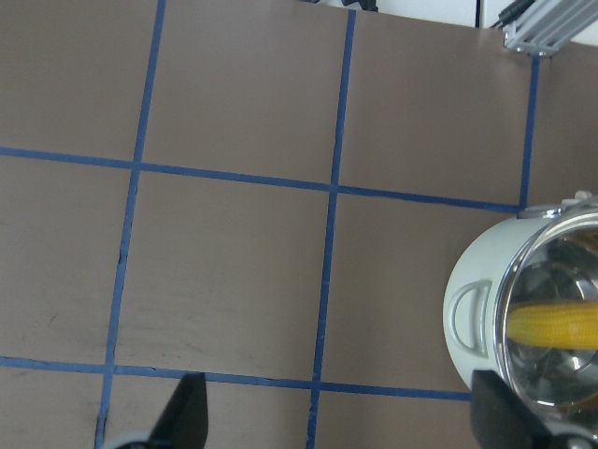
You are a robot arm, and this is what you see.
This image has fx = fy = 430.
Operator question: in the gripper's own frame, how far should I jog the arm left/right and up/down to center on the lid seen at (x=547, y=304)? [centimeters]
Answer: right 25.5 cm; down 6.1 cm
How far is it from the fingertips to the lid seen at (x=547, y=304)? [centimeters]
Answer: approximately 40.2 cm
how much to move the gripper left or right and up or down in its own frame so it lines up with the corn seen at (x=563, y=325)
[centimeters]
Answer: right 25.9 cm; down 7.5 cm
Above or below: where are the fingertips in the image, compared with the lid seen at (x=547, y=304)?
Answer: below
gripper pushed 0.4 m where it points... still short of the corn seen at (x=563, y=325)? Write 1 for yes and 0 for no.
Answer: 0
